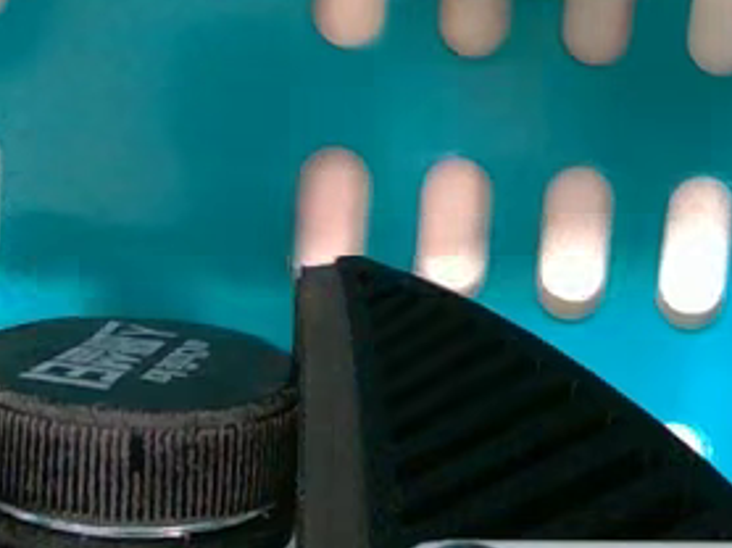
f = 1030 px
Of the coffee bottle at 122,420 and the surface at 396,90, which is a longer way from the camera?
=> The surface at 396,90
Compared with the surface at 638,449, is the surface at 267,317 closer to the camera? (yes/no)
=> No
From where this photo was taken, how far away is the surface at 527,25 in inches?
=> About 6.1 inches
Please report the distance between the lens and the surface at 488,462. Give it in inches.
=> About 3.6 inches
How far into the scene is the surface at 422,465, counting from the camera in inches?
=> About 3.7 inches
